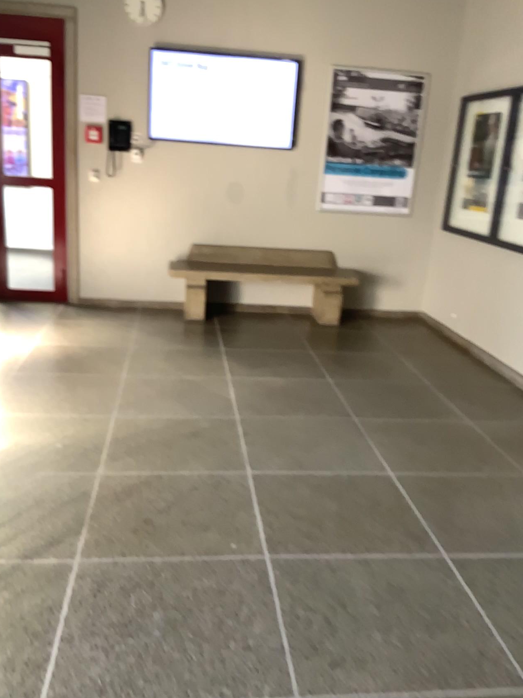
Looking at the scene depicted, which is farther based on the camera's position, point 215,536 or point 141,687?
point 215,536

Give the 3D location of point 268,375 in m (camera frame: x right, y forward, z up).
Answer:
(0.05, 4.52, -0.18)

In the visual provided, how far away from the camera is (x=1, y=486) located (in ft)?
9.33

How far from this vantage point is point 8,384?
398cm

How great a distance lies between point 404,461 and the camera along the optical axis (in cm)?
336

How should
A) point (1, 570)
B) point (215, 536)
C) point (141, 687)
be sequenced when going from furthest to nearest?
point (215, 536) > point (1, 570) > point (141, 687)

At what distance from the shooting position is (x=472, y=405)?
13.9ft

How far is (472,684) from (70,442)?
7.00 feet

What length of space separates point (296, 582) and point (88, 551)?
30.1 inches

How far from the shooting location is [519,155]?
4.79 meters

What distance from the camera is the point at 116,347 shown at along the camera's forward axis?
490 centimetres

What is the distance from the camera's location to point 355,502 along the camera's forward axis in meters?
2.92

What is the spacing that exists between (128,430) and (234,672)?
1771 millimetres

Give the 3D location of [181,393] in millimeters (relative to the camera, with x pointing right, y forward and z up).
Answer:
(-489, 4074, -274)

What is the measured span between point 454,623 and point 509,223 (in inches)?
135

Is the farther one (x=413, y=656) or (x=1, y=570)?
(x=1, y=570)

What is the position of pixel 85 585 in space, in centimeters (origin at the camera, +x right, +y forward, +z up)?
(-60, 224, -80)

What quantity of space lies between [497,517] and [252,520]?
1.07 m

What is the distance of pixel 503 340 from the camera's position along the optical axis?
4880 millimetres

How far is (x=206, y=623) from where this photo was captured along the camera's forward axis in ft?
6.90

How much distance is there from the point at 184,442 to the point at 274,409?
0.72m

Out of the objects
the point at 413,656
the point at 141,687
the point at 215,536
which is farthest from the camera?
the point at 215,536
